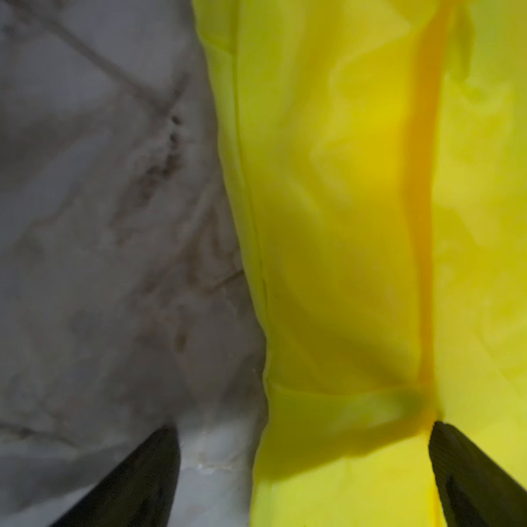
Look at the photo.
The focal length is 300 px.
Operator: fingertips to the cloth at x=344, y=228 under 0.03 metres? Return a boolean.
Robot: False
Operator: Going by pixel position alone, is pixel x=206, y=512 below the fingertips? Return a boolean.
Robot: True
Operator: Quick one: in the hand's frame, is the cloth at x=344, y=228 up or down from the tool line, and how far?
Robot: 0.064 metres up
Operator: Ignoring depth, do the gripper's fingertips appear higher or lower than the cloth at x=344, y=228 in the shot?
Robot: Lower
